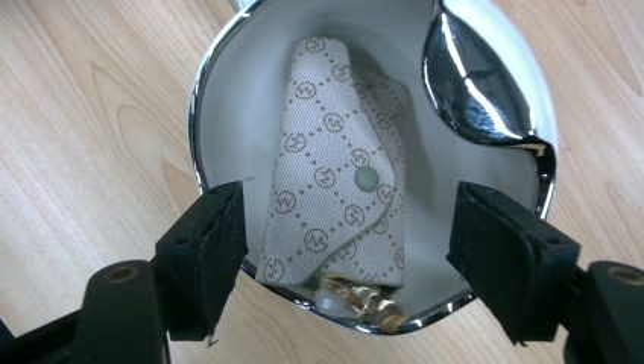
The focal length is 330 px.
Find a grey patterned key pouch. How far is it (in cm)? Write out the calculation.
Position in the image: (336, 207)
Edge pixels: (330, 271), (334, 39)
Span in pixels = √((334 − 330)² + (271 − 39)²) = 232 px
True span ≈ 9.5 cm
Depth = focal length × true span ÷ span in pixels = 330 × 9.5 ÷ 232 = 13.5 cm
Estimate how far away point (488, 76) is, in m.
0.090
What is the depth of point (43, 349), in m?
0.058
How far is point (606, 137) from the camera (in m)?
0.219
